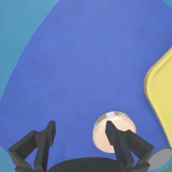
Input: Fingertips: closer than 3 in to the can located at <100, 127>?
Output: yep
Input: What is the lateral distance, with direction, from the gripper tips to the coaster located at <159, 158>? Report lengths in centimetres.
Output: About 23.0 cm to the right.
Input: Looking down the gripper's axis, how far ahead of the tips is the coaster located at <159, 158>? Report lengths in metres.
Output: Looks like 0.010 m.
